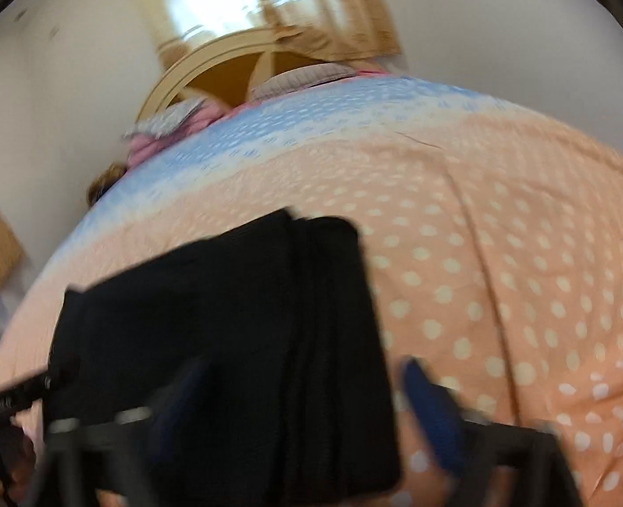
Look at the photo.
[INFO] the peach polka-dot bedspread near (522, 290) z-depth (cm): 10.5
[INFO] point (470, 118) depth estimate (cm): 34.0
